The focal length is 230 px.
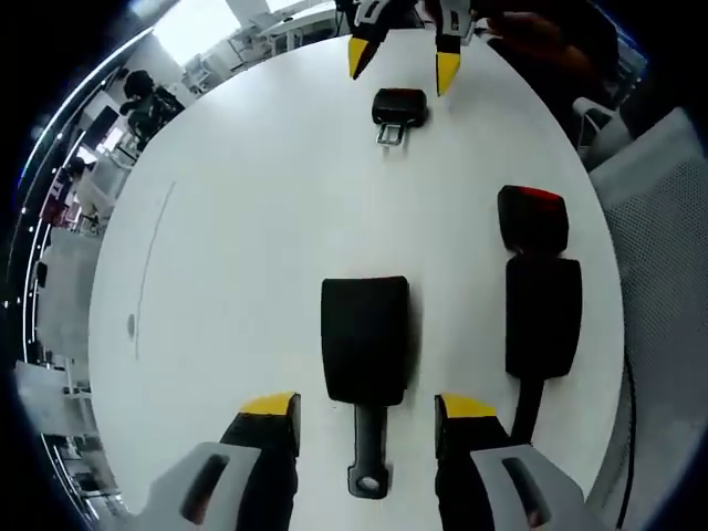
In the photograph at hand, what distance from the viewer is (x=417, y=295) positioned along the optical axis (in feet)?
0.518

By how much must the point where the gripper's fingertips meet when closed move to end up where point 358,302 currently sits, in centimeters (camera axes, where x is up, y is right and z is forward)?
(4.6, -0.6, 1.9)

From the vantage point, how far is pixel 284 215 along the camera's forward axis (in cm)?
19.9

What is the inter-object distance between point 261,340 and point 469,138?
264mm

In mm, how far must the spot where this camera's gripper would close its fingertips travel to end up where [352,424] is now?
55

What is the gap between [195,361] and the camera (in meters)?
0.189

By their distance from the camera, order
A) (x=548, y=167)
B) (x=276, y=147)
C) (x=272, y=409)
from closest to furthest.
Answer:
(x=272, y=409) → (x=548, y=167) → (x=276, y=147)

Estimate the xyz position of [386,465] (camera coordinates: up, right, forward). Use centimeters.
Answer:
(-13.6, 1.7, 13.3)

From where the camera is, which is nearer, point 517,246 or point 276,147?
point 517,246

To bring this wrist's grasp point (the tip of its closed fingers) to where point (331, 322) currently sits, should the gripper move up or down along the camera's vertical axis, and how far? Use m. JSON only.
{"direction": "up", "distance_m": 0.034}

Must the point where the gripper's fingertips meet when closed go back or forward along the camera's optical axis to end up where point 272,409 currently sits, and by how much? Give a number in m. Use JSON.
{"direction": "back", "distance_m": 0.033}

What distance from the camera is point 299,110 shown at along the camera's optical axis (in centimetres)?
24.1

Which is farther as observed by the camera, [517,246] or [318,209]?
[318,209]

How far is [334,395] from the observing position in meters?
0.133

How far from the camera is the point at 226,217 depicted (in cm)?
21.9

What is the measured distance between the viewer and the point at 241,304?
0.189m

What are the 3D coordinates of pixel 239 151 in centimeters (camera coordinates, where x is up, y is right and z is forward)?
(17.5, -16.7, 24.7)

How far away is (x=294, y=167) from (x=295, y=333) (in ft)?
0.533

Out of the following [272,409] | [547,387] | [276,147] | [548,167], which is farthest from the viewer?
[276,147]

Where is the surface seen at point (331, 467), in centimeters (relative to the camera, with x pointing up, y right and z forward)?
(-14.7, -2.5, 14.0)

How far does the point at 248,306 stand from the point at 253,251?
0.051 metres

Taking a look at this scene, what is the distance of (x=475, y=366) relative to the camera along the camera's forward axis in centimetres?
13.8

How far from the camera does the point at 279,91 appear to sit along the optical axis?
10.79 inches

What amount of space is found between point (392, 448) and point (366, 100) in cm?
34.8

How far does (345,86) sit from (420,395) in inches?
14.17

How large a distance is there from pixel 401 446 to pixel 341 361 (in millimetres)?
81

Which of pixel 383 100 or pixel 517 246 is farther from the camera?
pixel 383 100
